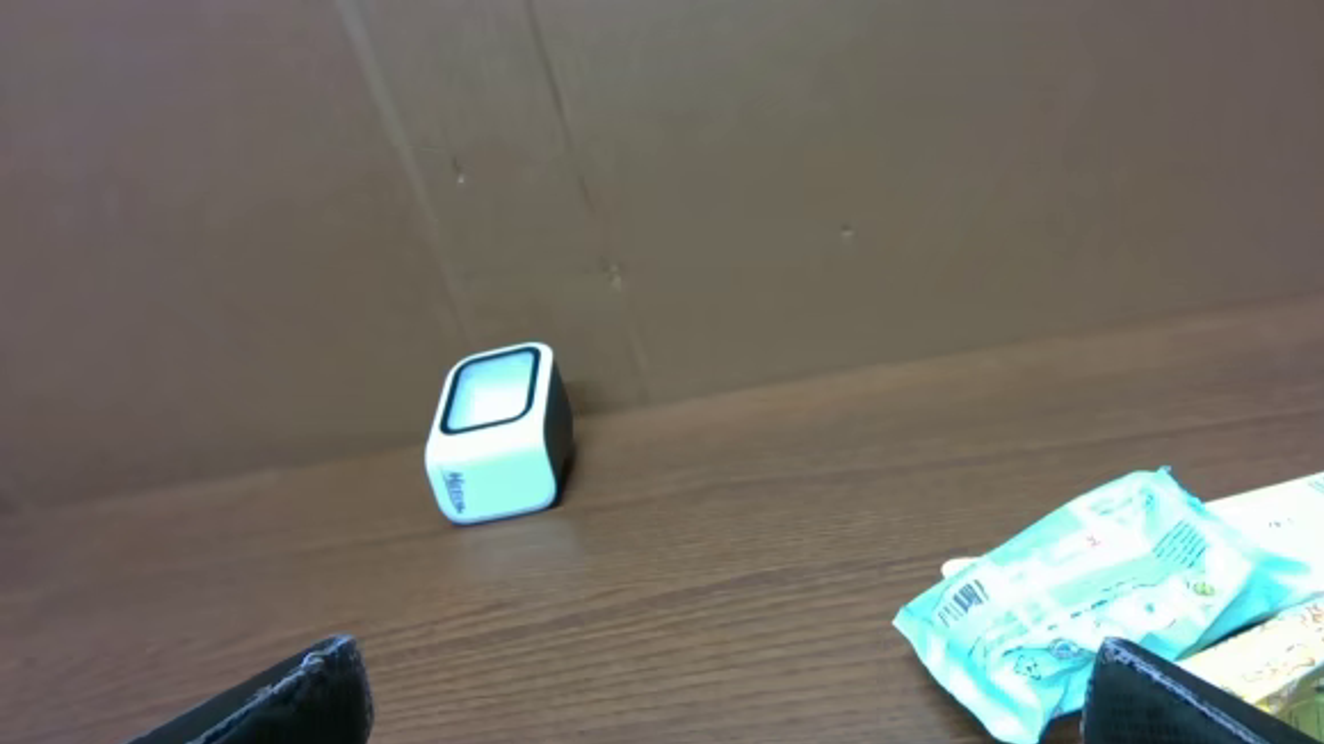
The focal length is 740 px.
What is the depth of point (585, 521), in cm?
50.7
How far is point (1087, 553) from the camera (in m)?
0.291
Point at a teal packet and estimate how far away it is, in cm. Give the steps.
Position in the image: (1133, 569)
Endpoints: (941, 684), (1228, 525)
Span in the image = sqrt((1228 - 941)^2 + (684 - 525)^2) = 328 px
Physical span ≈ 12.1 cm
Distance from the camera = focal length * physical span / span in the image = 740 * 12.1 / 328 = 27.3 cm
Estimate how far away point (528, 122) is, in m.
0.570
